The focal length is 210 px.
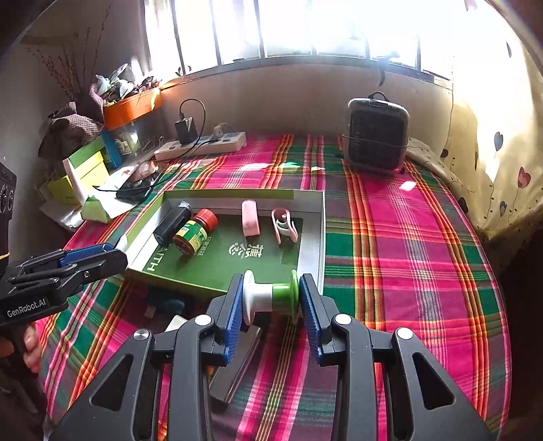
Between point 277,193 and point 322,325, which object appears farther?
point 277,193

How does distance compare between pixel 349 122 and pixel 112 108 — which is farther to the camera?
pixel 112 108

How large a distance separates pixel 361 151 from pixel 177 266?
0.34m

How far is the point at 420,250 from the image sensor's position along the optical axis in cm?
20.8

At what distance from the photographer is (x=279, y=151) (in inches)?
17.17

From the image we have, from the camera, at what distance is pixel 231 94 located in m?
0.51

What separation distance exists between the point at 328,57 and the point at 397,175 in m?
0.34

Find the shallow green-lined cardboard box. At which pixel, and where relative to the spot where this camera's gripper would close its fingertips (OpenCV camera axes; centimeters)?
(311, 231), offset (4.8, -3.2, 11.9)

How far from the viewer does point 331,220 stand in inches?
10.34

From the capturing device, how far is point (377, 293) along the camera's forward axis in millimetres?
180

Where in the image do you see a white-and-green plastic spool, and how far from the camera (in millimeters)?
[270, 298], 108 millimeters

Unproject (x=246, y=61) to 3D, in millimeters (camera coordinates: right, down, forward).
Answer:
(-66, -460, 442)

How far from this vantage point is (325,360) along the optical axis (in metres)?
0.07

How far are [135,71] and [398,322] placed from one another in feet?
2.96

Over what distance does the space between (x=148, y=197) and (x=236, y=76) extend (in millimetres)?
415

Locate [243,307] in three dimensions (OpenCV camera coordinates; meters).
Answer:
(-0.014, 0.041, 0.103)

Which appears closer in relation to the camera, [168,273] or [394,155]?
[168,273]

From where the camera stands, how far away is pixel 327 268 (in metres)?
0.21

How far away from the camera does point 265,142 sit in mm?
481
